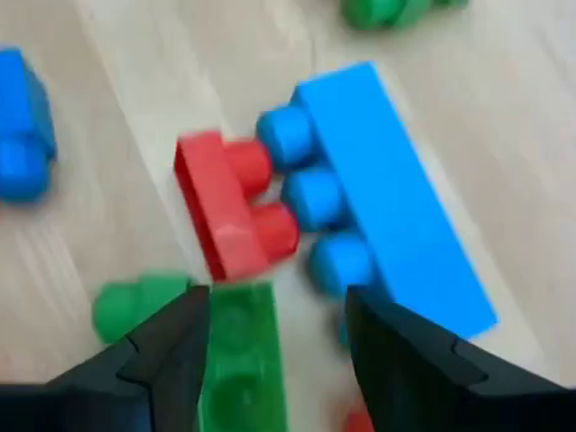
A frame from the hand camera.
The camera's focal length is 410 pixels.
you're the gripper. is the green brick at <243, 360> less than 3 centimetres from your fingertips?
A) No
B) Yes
A)
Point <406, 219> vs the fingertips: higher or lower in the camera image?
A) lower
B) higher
B)
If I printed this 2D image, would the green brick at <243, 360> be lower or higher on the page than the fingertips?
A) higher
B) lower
B)
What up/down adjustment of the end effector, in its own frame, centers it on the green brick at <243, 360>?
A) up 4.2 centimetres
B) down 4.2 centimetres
B)
